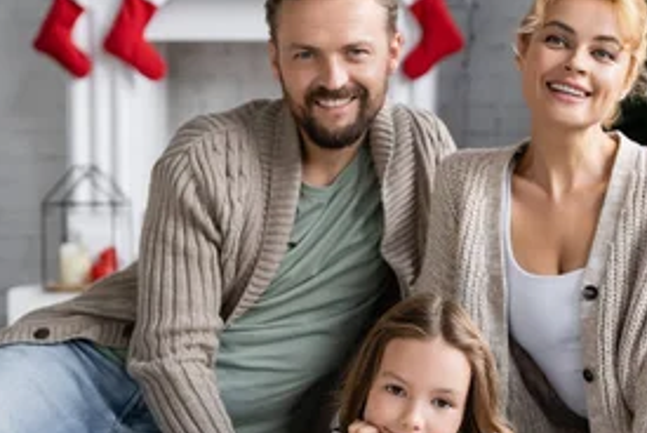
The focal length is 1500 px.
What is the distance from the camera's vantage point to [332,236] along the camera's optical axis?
2.23m

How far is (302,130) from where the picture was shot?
2.23m

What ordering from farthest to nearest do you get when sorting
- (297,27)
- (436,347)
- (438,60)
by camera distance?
(438,60) > (297,27) > (436,347)

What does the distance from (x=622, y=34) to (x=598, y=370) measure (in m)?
0.44

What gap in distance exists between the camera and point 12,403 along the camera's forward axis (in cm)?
212

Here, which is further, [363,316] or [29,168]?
[29,168]

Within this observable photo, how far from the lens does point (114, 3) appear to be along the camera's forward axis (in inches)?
171

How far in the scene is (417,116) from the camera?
7.56ft

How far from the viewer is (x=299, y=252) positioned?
2.23 metres

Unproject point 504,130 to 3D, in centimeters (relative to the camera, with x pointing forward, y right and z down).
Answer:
(458, 55, -26)

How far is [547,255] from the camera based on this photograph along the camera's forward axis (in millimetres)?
2000

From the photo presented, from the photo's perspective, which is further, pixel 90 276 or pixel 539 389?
pixel 90 276

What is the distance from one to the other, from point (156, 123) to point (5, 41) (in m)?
0.57

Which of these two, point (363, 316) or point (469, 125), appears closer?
point (363, 316)

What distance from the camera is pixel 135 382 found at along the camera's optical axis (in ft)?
7.35

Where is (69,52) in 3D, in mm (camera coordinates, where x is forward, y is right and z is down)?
(4295, -707, -455)

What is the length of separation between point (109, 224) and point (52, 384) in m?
2.28

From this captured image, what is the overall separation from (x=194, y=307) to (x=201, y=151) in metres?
0.23

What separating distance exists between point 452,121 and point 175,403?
264 centimetres

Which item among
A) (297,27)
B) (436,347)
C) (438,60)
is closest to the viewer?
(436,347)

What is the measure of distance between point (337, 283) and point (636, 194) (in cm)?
49

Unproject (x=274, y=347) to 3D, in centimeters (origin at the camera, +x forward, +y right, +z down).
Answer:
(222, -7, 19)

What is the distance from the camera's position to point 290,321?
2228mm
